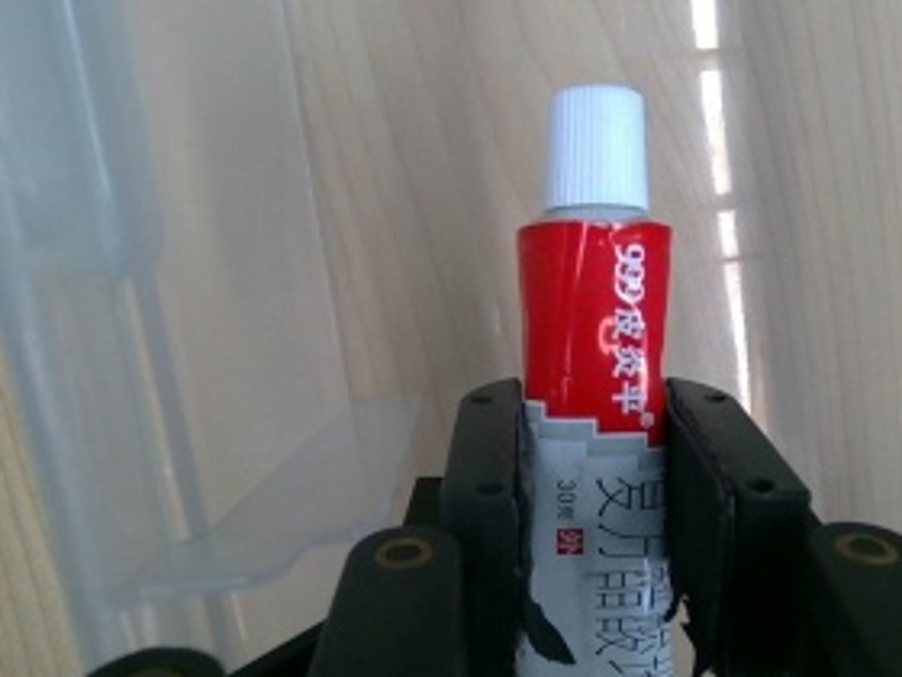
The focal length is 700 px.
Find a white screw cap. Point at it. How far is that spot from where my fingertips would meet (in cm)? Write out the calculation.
Where the fingertips would meet: at (588, 428), depth: about 11.2 cm
White screw cap: at (597, 169), depth: about 8.4 cm
Forward = object depth - fingertip depth = 8.4 - 11.2 = -2.8 cm
Right of the fingertips: about -0.1 cm
Down from the fingertips: about -3.3 cm
Total distance = sqrt(forward^2 + right^2 + down^2) = sqrt((-2.8)^2 + (-0.1)^2 + (-3.3)^2) = 4.3 cm
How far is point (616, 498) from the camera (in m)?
0.088
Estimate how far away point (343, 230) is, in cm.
14.9
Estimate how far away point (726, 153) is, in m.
0.155
